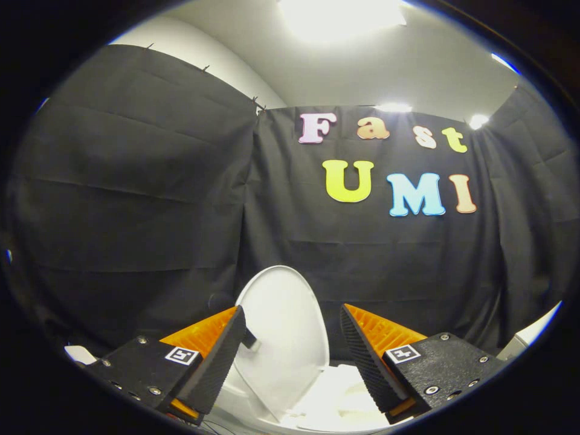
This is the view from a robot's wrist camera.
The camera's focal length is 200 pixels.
What's the depth of the spot at pixel 289,131 in this frame? Answer: 52.3 inches.
Looking at this photo, what's the depth of the spot at pixel 296,199? Answer: 45.6 inches.
What is the distance between the camera and the spot at pixel 381,253? Answer: 39.1 inches.
